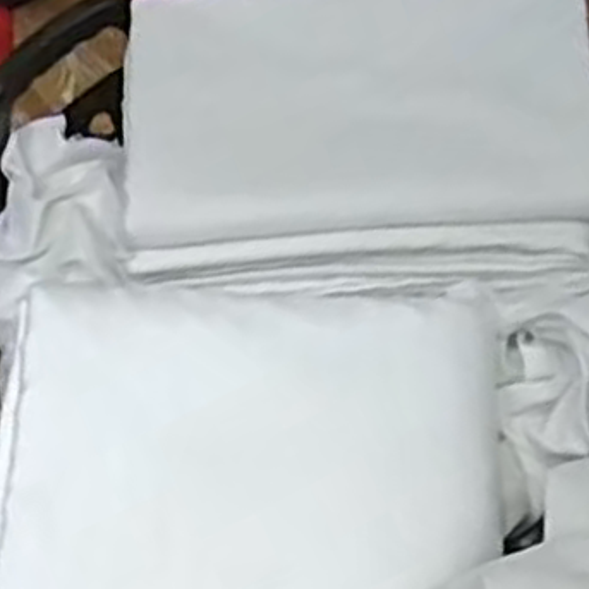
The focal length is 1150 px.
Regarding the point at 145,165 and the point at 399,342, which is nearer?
the point at 399,342

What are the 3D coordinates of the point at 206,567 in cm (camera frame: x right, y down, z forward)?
(-4.4, 13.7, 57.1)

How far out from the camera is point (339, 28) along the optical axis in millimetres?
750

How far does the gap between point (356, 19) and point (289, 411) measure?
0.286 meters

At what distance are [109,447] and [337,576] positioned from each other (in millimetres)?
133

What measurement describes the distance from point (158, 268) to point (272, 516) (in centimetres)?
17.3

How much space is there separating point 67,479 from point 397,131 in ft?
0.985

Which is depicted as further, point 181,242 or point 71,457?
point 181,242

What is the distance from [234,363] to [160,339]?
0.042 metres

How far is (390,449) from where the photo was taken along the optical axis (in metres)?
0.595

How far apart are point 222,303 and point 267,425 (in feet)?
0.277

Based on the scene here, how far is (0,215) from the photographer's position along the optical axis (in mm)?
766

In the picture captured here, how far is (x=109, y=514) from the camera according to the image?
575 mm

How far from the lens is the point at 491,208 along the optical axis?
2.240 ft

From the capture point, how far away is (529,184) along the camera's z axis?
0.679 m

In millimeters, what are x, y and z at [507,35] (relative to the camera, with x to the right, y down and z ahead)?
(129, -157, 714)

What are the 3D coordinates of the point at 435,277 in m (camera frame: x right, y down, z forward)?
(0.083, -0.010, 0.684)

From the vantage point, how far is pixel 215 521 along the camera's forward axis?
0.578m

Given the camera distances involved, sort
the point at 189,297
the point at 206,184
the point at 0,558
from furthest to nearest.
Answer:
1. the point at 206,184
2. the point at 189,297
3. the point at 0,558

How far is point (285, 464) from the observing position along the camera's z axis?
586mm

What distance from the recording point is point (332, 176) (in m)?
0.715

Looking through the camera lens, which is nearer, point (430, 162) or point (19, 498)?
point (19, 498)

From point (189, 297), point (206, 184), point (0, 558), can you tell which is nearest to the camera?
point (0, 558)
